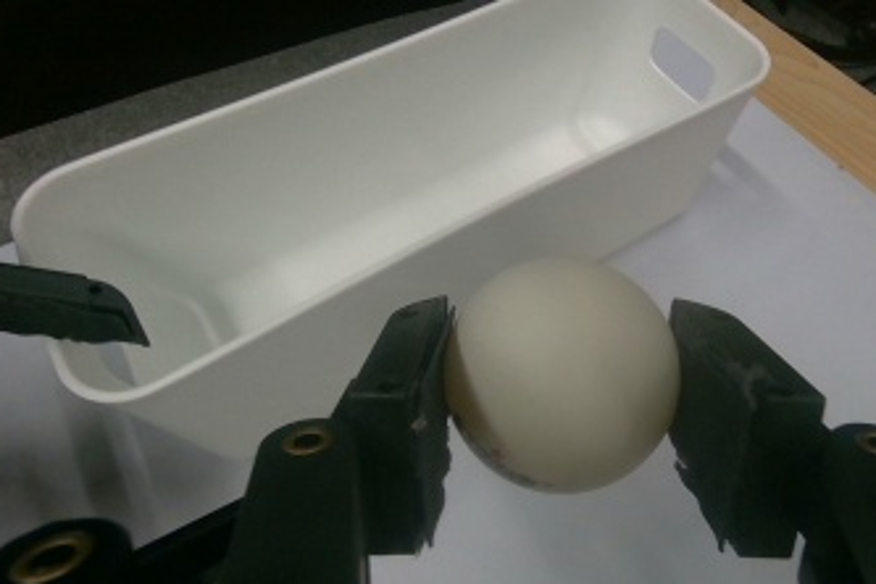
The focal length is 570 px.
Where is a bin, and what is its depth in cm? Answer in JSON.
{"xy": [340, 169], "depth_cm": 26.5}
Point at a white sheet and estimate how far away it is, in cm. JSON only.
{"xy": [866, 303], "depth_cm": 28.8}
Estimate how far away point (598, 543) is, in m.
0.230
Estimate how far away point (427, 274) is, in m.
0.201
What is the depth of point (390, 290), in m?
0.193
